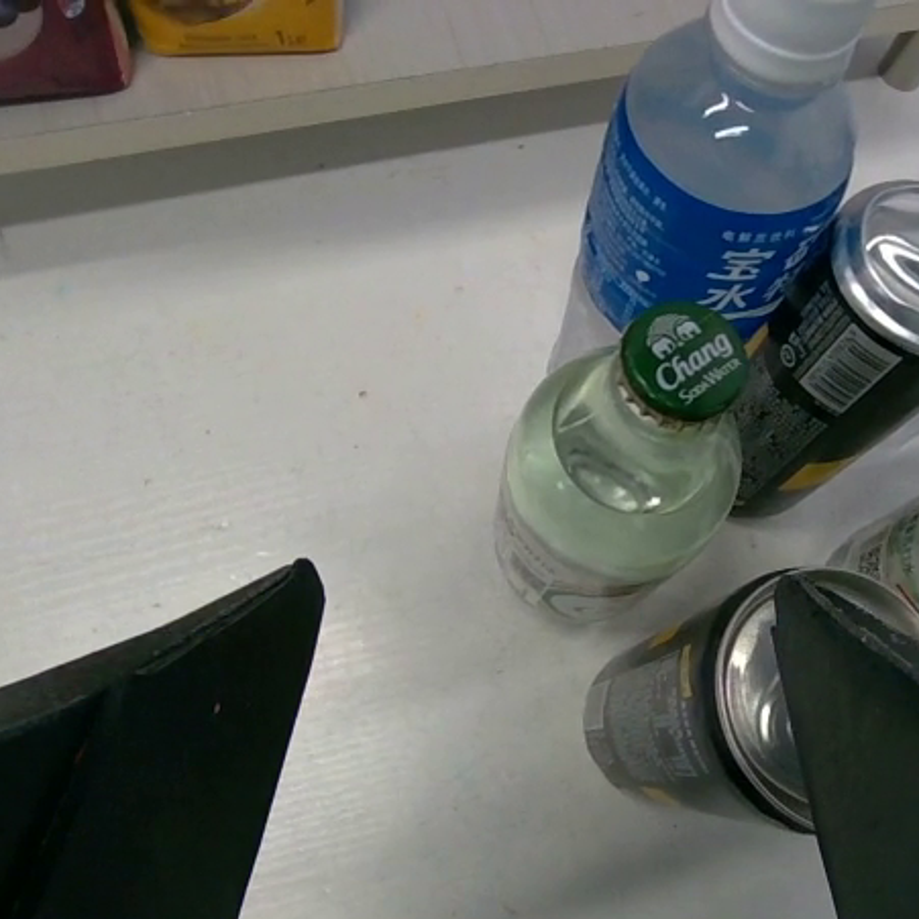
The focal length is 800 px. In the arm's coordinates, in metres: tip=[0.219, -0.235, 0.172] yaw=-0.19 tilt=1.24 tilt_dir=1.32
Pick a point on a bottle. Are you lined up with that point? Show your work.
Bottle: at (622, 473)
Where the gripper would land if it went straight down: (486, 685)
Gap right in the image ~ 0.021 m
Gap up in the image ~ 0.035 m
Image right, in the arm's axes = (cos(yaw), sin(yaw)) = (cos(-0.19), sin(-0.19)) = (0.982, -0.189)
Image up, in the arm's axes = (-sin(yaw), cos(yaw)) = (0.189, 0.982)
Move = gap right * image right + gap up * image up = 0.021 * (0.982, -0.189) + 0.035 * (0.189, 0.982) = (0.027, 0.030) m
Target = tip + move = (0.219, -0.235) + (0.027, 0.030) = (0.246, -0.205) m
Distance to move = sqrt(0.027**2 + 0.030**2) = 0.040 m
Lined up (within 0.02 m)? 0.040 >= 0.02, so no
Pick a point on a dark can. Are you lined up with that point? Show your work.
Dark can: at (911, 300)
Where the gripper would land if it went straight down: (486, 685)
Gap right in the image ~ 0.091 m
Gap up in the image ~ 0.081 m
Image right, in the arm's axes = (cos(yaw), sin(yaw)) = (cos(-0.19), sin(-0.19)) = (0.982, -0.189)
Image up, in the arm's axes = (-sin(yaw), cos(yaw)) = (0.189, 0.982)
Move = gap right * image right + gap up * image up = 0.091 * (0.982, -0.189) + 0.081 * (0.189, 0.982) = (0.105, 0.062) m
Target = tip + move = (0.219, -0.235) + (0.105, 0.062) = (0.324, -0.173) m
Distance to move = sqrt(0.105**2 + 0.062**2) = 0.122 m
Lined up (within 0.02 m)? 0.122 >= 0.02, so no
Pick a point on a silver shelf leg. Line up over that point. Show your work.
Silver shelf leg: at (911, 56)
Where the gripper would land if it went straight down: (486, 685)
Gap right in the image ~ 0.197 m
Gap up in the image ~ 0.317 m
Image right, in the arm's axes = (cos(yaw), sin(yaw)) = (cos(-0.19), sin(-0.19)) = (0.982, -0.189)
Image up, in the arm's axes = (-sin(yaw), cos(yaw)) = (0.189, 0.982)
Move = gap right * image right + gap up * image up = 0.197 * (0.982, -0.189) + 0.317 * (0.189, 0.982) = (0.253, 0.274) m
Target = tip + move = (0.219, -0.235) + (0.253, 0.274) = (0.472, 0.039) m
Distance to move = sqrt(0.253**2 + 0.274**2) = 0.373 m
Already lined up (within 0.02 m)? 0.373 >= 0.02, so no
